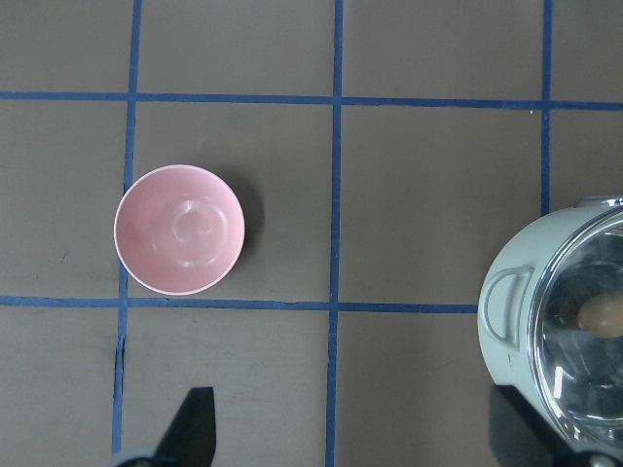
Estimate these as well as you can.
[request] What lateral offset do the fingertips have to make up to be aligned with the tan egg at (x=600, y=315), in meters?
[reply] Right by 0.265 m
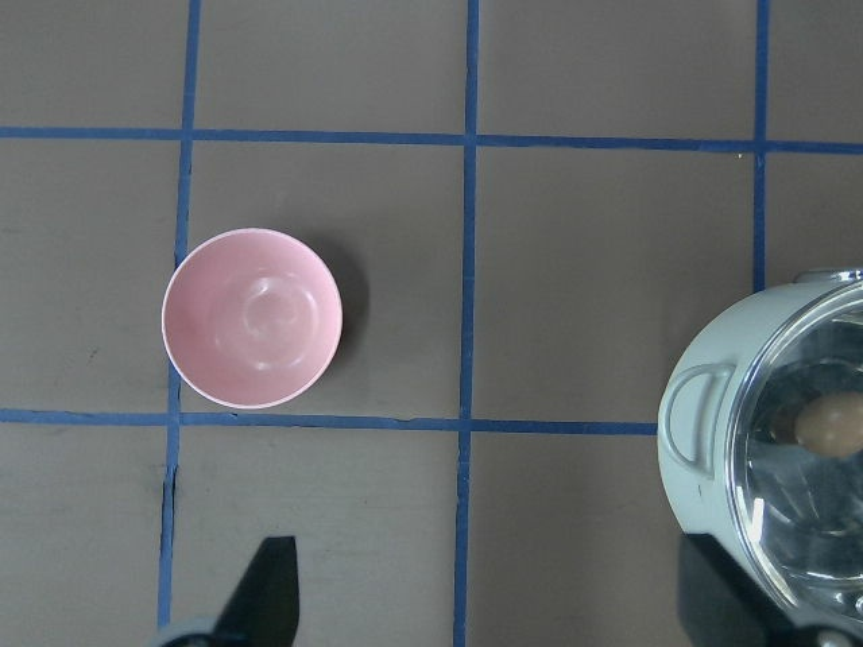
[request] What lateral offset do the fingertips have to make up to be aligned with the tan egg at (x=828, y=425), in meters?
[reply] Right by 0.266 m
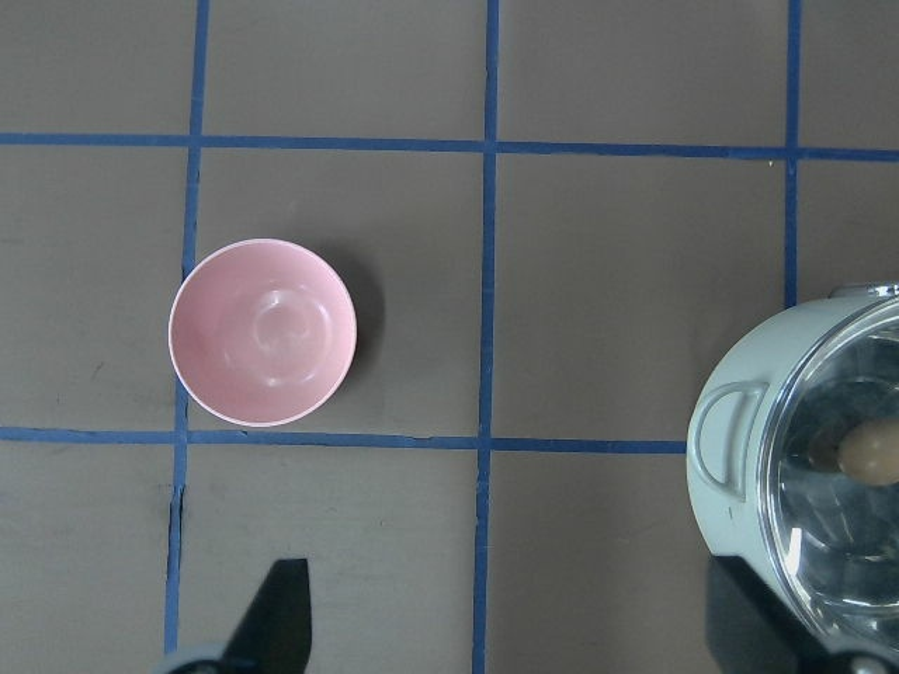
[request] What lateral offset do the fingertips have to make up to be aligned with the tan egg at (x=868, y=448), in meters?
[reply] Right by 0.269 m
